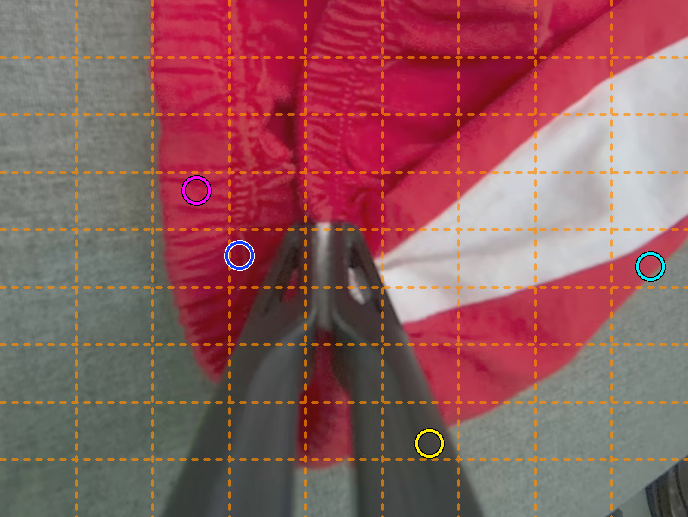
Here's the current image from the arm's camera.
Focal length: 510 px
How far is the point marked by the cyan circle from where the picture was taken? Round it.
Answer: 13 cm
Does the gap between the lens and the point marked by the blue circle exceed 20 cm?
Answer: no
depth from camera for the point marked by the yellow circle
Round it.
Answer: 6 cm
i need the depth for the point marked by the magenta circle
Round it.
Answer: 10 cm
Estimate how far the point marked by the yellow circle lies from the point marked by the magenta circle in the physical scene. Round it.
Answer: 6 cm
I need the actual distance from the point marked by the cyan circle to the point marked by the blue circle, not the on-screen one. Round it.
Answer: 10 cm
